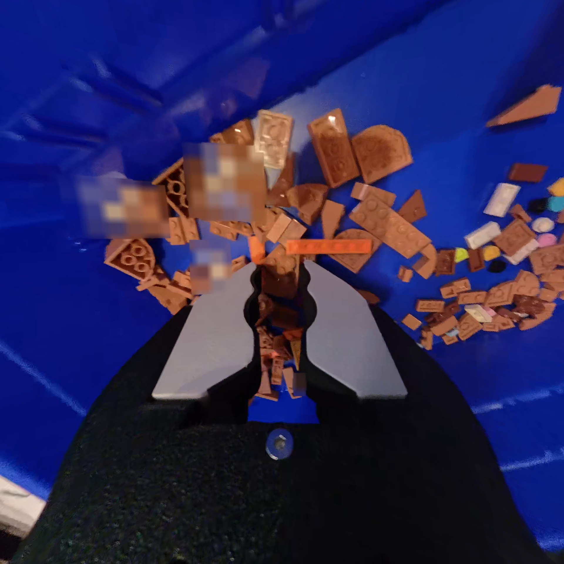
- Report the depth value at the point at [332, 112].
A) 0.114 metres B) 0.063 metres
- A
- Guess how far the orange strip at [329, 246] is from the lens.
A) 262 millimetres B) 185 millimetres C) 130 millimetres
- C
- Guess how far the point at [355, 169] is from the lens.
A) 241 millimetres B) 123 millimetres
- B
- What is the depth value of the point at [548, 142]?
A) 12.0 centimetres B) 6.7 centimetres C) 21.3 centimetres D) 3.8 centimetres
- A
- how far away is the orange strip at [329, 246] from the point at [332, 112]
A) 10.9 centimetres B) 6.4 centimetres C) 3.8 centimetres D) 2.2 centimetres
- B
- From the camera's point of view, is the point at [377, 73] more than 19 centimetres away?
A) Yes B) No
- B
